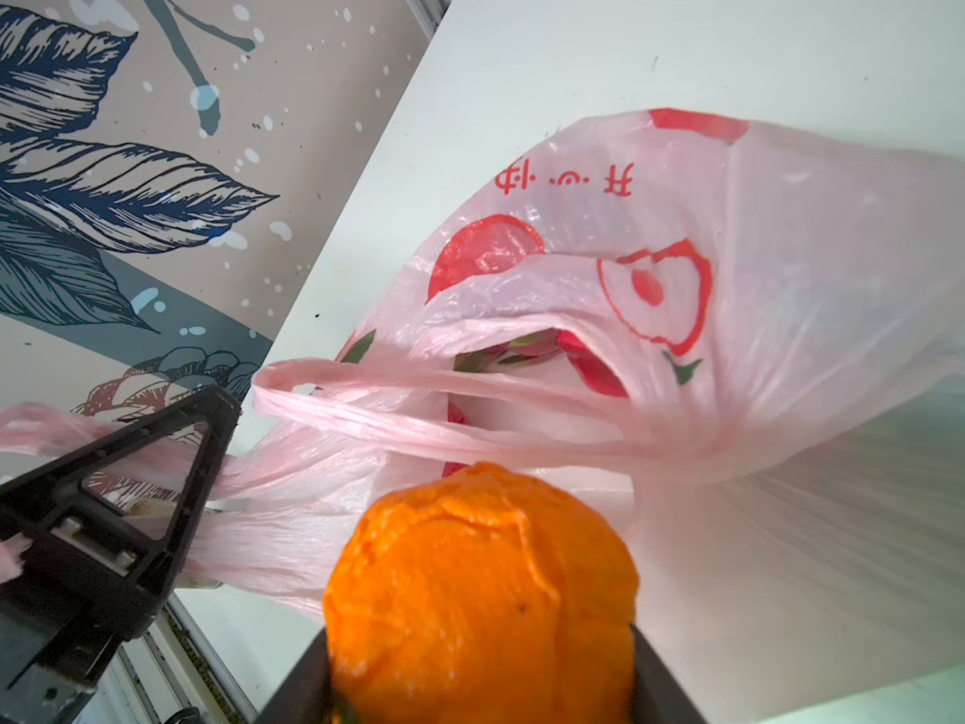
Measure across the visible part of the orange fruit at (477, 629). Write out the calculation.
True size ~ 5.3 cm
Edges: (326, 629), (631, 629)
Size in the image = 631 - 326 = 305 px
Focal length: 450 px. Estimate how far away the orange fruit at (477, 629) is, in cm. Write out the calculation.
Depth = focal length * true size / size in the image = 450 * 5.3 / 305 = 7.8 cm
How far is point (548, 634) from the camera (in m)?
0.07
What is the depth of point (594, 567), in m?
0.08
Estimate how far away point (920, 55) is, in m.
0.26
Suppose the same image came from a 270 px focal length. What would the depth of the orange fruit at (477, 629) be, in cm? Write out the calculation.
Depth = focal length * true size / size in the image = 270 * 5.3 / 305 = 4.7 cm
